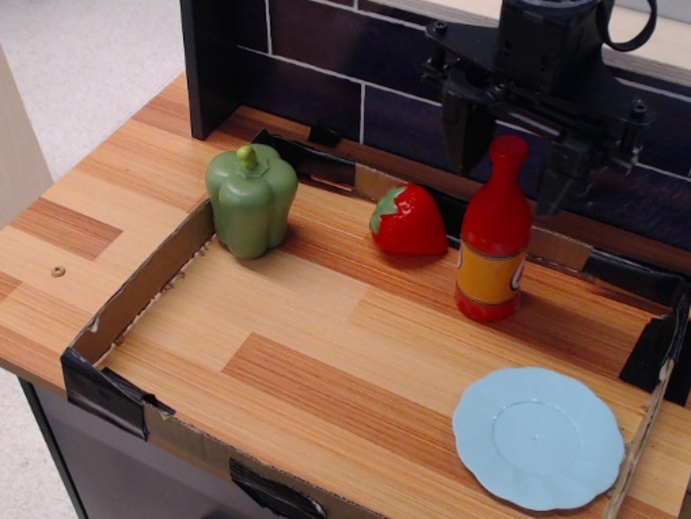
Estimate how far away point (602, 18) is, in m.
0.33
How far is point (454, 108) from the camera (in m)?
0.36
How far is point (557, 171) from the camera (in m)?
0.35
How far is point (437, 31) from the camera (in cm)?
35.8
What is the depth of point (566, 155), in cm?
34.0
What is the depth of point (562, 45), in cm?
30.9
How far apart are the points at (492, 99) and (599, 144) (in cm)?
5.0
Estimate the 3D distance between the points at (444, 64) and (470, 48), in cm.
2.2
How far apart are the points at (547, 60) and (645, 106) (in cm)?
4.4
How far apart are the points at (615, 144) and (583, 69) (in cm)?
3.3
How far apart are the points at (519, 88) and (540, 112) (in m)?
0.02
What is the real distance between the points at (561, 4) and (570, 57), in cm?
3.3
